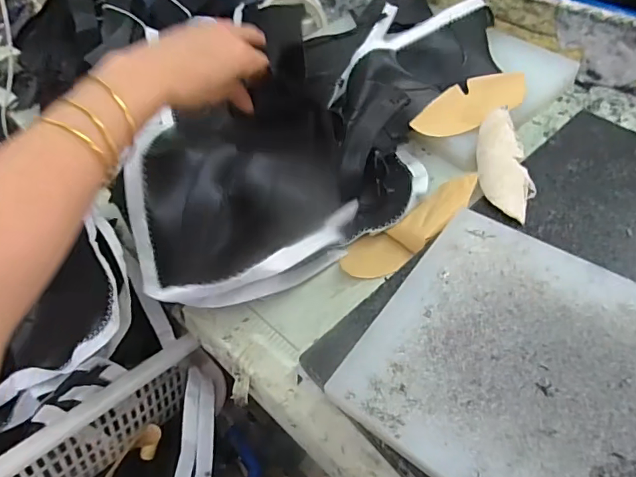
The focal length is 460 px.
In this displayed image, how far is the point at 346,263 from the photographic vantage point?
0.431 m

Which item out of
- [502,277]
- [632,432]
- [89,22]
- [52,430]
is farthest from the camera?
[89,22]

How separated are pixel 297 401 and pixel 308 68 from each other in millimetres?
400

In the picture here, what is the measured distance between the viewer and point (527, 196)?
0.430 m

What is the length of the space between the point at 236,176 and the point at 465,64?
305mm

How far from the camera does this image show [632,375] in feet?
0.980

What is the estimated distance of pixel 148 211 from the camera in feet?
1.451

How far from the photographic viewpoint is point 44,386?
0.403 m

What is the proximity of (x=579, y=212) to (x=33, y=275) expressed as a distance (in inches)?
16.61

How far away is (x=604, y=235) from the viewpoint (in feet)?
1.296

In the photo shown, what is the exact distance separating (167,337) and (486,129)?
0.391 m

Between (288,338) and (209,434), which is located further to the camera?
(209,434)

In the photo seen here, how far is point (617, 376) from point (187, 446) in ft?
1.282

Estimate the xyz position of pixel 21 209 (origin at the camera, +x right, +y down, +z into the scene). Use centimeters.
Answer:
(-15.8, -1.5, 24.8)

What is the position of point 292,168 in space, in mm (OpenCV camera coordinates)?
(-25, -68, 449)

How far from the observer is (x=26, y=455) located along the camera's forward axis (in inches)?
14.96

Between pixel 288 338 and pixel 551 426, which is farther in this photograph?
pixel 288 338

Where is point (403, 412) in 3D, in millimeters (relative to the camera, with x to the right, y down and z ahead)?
(55, 113, 302)

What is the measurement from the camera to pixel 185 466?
1.547ft

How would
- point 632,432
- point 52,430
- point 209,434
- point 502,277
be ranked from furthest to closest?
point 209,434, point 52,430, point 502,277, point 632,432

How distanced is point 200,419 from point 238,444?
0.189 metres

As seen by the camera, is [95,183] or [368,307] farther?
[368,307]

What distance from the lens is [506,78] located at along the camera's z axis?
1.665ft
